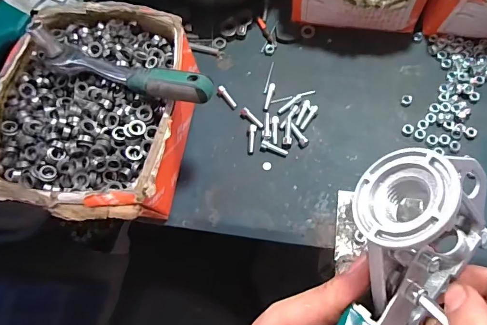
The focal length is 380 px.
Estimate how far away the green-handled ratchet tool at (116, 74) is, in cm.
28.9
